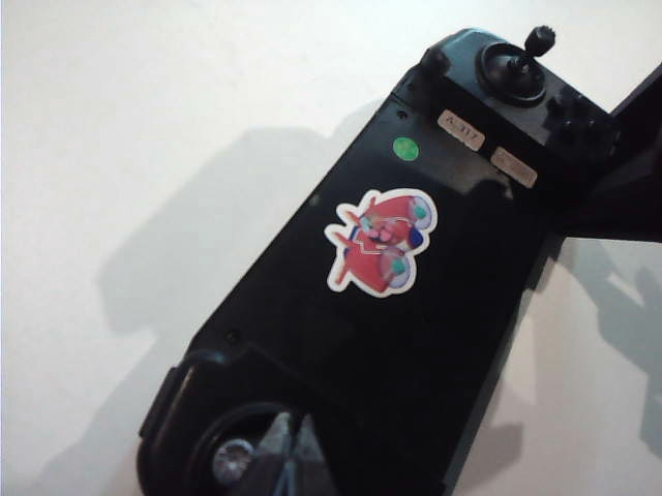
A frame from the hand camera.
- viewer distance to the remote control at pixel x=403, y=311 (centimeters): 15.3
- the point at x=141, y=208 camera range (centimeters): 16.2
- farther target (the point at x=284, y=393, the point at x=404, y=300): point at x=404, y=300
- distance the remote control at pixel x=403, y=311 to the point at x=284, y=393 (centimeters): 4.9
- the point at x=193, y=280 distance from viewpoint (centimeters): 16.0
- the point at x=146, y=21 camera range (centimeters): 18.7
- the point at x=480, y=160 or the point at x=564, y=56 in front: point at x=480, y=160
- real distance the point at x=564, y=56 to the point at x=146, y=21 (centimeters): 22.5
